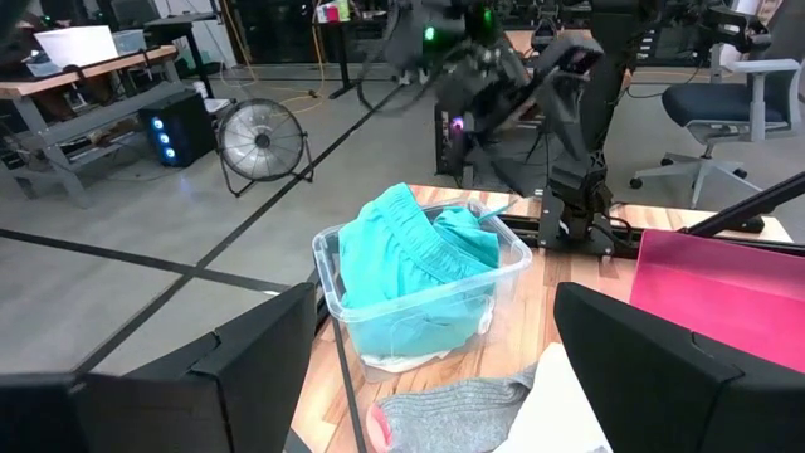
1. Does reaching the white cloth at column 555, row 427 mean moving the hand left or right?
right
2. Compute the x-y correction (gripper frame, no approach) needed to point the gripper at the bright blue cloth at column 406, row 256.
0.4 in left, 6.1 in down
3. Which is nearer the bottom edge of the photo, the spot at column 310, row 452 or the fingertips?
the spot at column 310, row 452
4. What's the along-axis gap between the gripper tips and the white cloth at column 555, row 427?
10.1 in
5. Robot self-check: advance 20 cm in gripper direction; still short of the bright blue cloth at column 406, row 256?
yes
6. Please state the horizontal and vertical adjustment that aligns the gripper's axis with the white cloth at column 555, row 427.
6.2 in right, 12.1 in down
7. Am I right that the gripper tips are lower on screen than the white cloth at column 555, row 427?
no
